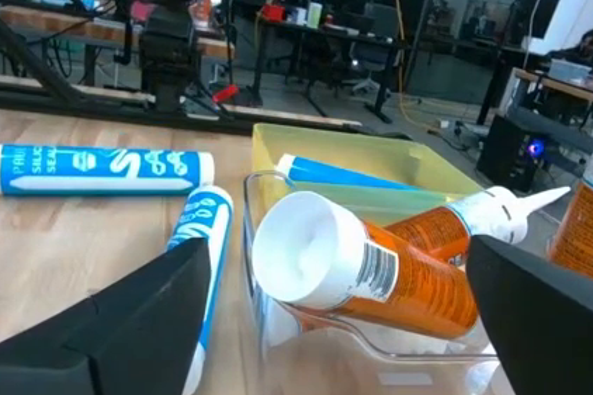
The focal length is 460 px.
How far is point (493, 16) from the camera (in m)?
4.752
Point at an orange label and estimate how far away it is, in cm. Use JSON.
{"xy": [427, 307], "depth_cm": 22.6}
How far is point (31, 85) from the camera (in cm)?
71.8
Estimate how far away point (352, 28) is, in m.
4.168
